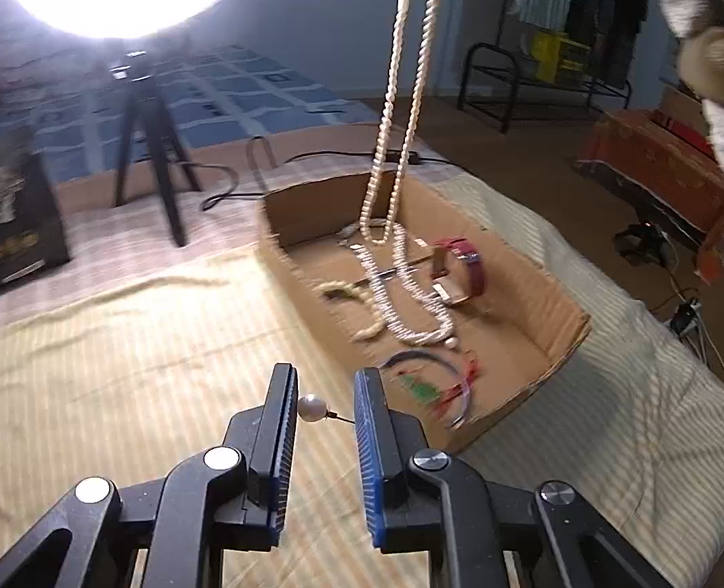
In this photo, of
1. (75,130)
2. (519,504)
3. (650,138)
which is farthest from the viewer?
(650,138)

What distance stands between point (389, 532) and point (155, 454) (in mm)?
229

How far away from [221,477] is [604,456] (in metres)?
0.315

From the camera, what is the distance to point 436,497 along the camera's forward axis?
0.074 m

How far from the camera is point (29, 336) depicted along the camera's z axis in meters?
0.279

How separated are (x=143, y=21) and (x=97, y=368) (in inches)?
12.25

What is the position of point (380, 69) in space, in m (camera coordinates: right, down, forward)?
(0.115, -1.126, 1.909)

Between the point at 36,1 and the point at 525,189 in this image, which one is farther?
the point at 525,189

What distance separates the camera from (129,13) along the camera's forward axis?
0.273m

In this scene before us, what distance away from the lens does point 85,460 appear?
221mm

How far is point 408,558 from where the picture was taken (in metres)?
0.215

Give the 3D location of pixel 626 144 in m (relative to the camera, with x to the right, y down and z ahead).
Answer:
(1.086, -0.580, 1.378)

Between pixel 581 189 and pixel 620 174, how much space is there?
20.6cm

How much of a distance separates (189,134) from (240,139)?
0.101 m

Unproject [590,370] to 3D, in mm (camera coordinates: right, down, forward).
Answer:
(209, 71, 338)

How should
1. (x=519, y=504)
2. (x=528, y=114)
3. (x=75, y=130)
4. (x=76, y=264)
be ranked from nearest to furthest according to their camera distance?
(x=519, y=504) → (x=76, y=264) → (x=75, y=130) → (x=528, y=114)

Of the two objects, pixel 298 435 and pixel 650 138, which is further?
pixel 650 138

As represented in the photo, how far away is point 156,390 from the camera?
276mm

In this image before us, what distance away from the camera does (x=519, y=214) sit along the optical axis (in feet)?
1.683

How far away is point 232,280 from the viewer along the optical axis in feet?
1.211

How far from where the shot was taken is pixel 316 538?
0.717 ft

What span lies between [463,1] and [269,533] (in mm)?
2455

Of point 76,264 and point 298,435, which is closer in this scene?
point 298,435
